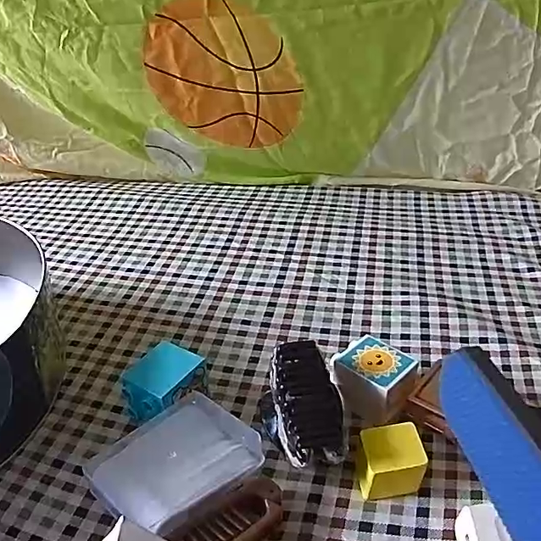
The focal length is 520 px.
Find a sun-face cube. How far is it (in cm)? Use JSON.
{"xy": [376, 375], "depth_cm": 25.8}
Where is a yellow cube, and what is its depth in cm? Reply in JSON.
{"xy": [393, 460], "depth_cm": 21.3}
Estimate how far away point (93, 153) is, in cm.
58.4
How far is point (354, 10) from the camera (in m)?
0.44
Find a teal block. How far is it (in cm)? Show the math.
Position in the image: (164, 379)
Opposite edges: (124, 401), (197, 353)
Size in the image = √((197 - 124)² + (401 - 353)²) = 87 px
Real size ≈ 4.9 cm
Depth = focal length · real size / size in the image = 520 · 4.9 / 87 = 29.3 cm
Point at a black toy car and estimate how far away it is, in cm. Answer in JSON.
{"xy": [308, 404], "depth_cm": 23.4}
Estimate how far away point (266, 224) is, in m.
0.48
